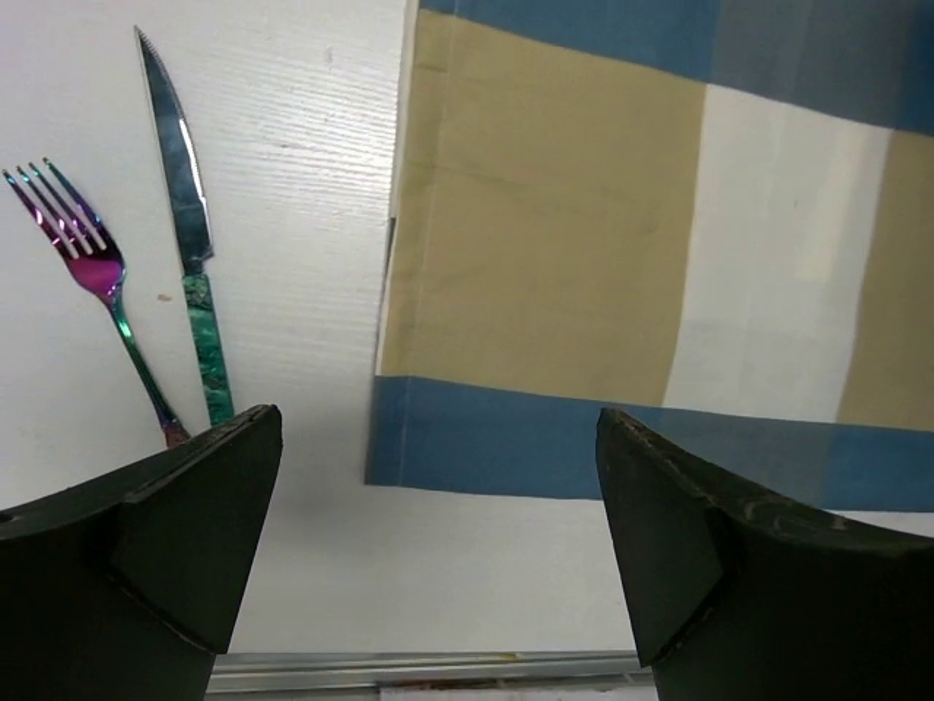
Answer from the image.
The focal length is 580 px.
On which side, left or right, of the fingers is the iridescent fork? Answer: left
How far are the gripper fingertips from the green-handled knife, in mm? Answer: about 224 millimeters
Along the approach direction, how far must the gripper still advance to reach the iridescent fork, in mm? Answer: about 141 millimeters
